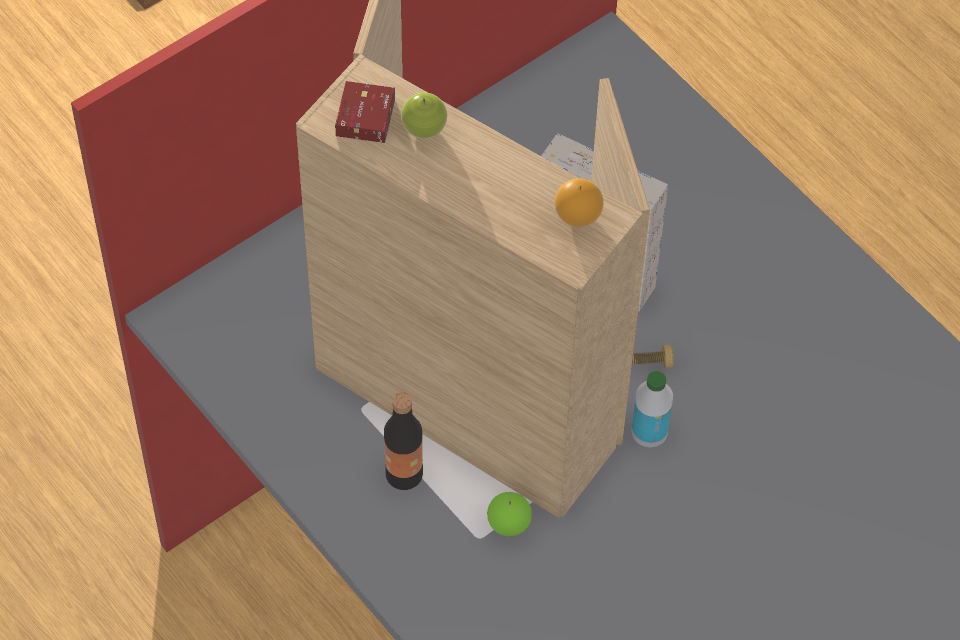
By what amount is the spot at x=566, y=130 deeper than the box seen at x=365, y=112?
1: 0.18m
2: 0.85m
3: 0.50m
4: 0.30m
2
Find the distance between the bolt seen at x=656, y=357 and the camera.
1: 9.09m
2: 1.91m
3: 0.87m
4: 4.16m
4
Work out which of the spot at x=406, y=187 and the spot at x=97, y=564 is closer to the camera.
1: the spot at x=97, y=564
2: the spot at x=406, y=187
2
